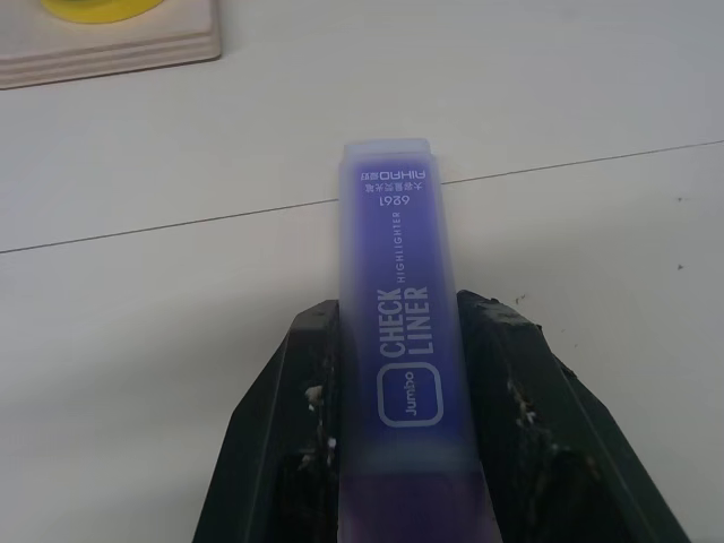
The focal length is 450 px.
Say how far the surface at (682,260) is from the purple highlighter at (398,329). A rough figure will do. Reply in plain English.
Looks like 4 inches.
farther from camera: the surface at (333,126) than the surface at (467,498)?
yes
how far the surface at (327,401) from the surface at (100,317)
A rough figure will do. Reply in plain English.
~3 inches
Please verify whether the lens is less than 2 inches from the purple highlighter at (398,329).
no
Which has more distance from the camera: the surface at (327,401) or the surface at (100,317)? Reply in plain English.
I'd go with the surface at (100,317).
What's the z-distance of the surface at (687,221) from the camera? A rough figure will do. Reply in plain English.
About 5 inches from the camera.
